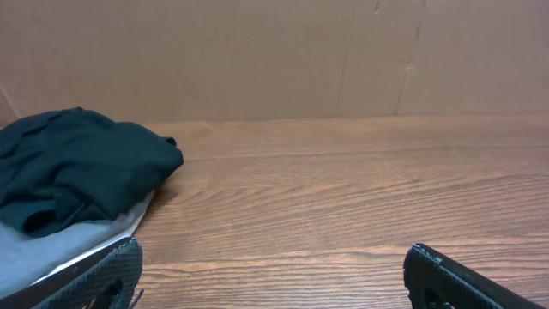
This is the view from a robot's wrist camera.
Is the point at (446, 296) in front of the point at (18, 26), as seen from the camera?
(A) No
(B) Yes
B
